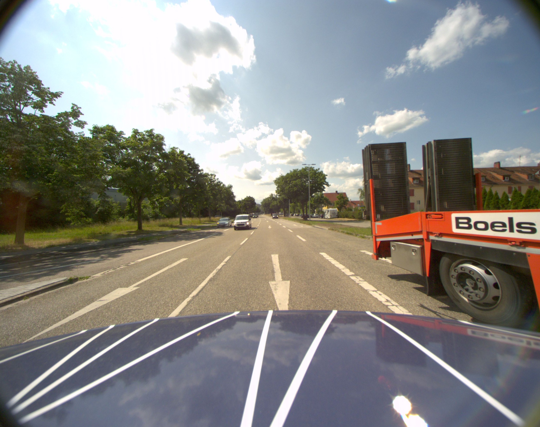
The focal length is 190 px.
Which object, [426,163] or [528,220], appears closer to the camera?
[528,220]

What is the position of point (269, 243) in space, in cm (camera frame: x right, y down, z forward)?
(-12, 163, 1124)

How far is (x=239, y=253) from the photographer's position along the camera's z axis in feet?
27.5

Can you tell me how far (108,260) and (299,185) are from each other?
29.4m

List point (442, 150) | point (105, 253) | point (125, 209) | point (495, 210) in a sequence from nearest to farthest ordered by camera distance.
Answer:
point (442, 150)
point (105, 253)
point (495, 210)
point (125, 209)

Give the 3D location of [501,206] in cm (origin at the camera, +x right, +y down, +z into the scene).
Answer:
(2225, -87, 1829)

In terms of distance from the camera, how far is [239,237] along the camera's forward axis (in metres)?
14.8

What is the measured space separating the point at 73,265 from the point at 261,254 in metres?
7.42

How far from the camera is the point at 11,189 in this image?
944 cm

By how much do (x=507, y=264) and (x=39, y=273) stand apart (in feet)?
37.7

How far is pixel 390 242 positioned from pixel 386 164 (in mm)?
1914

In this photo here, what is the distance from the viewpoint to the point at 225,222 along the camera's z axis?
28576 millimetres

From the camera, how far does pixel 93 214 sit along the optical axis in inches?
1300

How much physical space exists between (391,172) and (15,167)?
1600cm

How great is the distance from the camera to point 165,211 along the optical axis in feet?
163

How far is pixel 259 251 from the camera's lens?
8773 mm

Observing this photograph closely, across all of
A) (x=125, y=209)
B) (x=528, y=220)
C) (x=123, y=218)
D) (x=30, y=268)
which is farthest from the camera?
(x=125, y=209)

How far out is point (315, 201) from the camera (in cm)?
7256

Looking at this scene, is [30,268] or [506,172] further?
[506,172]

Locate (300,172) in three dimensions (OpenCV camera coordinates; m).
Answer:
(5.56, -8.10, 35.68)

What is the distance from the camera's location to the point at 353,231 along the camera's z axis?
1394 cm

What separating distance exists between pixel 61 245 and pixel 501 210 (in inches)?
1433

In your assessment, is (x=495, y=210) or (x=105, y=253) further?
(x=495, y=210)
